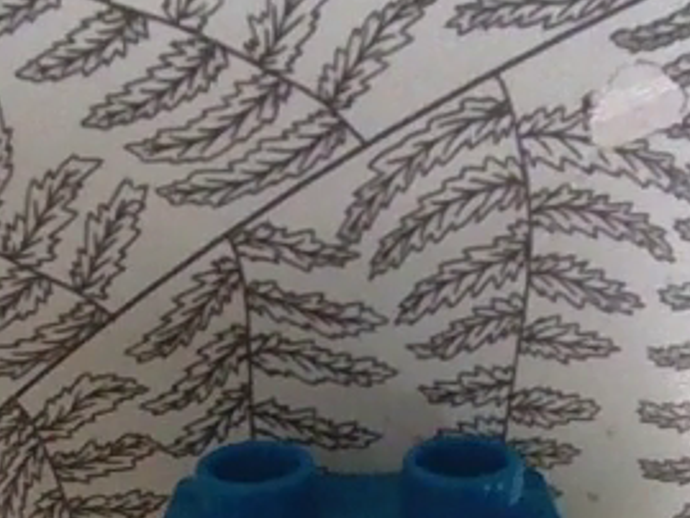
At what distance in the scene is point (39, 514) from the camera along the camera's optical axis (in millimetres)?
86

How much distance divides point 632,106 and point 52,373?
2.03 inches

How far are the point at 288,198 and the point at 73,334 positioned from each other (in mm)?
21

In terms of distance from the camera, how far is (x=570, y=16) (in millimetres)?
77

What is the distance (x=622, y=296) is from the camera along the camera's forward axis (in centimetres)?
8.2

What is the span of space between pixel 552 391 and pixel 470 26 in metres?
0.030

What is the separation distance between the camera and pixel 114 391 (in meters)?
0.083

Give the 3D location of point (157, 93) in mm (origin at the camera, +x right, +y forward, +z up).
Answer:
(-14, 78, 13)

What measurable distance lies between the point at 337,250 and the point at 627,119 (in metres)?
0.025

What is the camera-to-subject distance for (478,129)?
0.079 m

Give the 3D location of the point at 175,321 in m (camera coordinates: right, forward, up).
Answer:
(-0.014, 0.082, -0.005)

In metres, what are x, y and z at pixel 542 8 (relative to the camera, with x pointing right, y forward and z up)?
(0.015, 0.077, 0.019)

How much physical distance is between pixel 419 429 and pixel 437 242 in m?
0.016

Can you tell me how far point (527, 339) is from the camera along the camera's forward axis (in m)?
0.083

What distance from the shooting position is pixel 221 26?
77mm

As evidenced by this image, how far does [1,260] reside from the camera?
0.081 meters

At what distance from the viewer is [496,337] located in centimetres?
8.3
